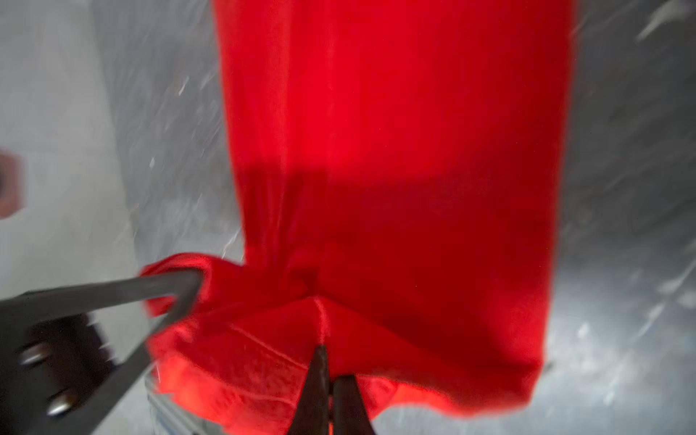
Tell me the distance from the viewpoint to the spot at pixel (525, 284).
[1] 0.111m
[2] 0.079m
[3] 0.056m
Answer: [1]
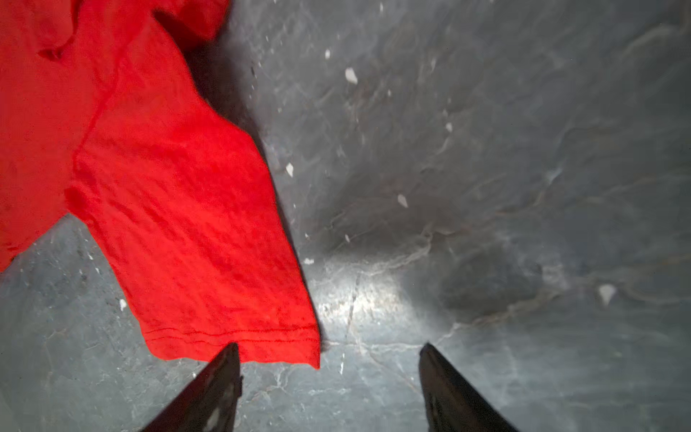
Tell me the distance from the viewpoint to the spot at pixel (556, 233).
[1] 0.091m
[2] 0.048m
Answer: [1]
